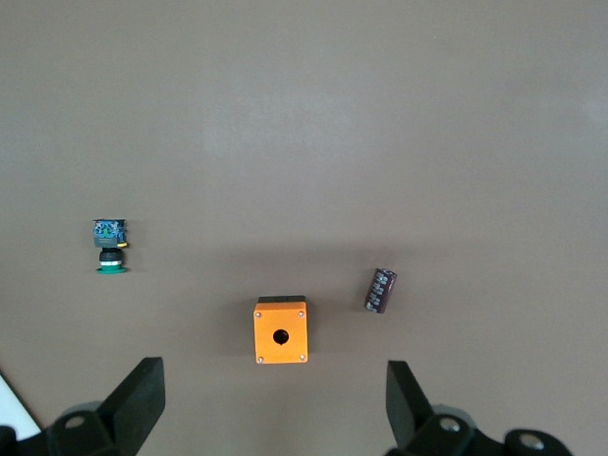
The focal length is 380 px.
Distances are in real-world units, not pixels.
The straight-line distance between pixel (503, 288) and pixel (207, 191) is 470 millimeters.
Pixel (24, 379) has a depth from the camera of 595 millimeters.
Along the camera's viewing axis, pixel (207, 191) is 555 millimeters out.
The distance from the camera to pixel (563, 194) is 559 millimeters.
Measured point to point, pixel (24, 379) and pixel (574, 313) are 872 millimeters apart.
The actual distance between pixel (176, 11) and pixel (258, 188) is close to 266 millimeters.
